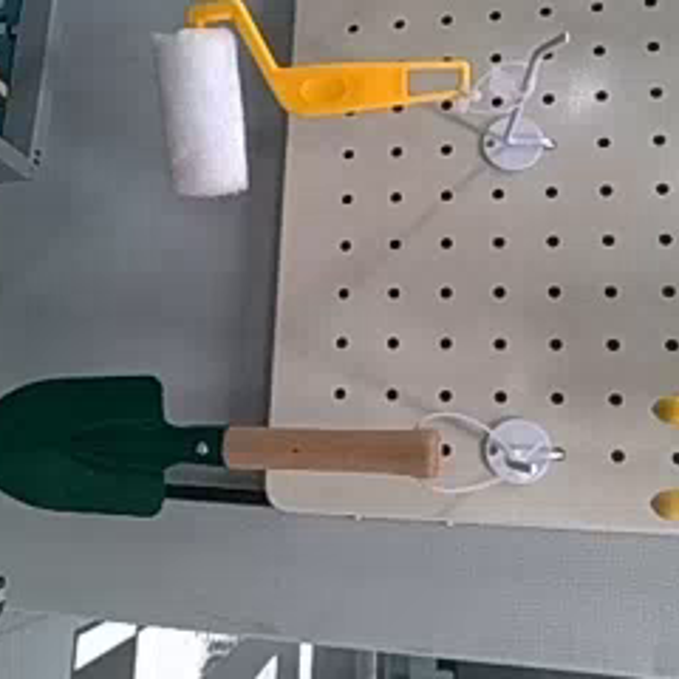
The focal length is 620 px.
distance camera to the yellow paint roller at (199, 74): 30 centimetres
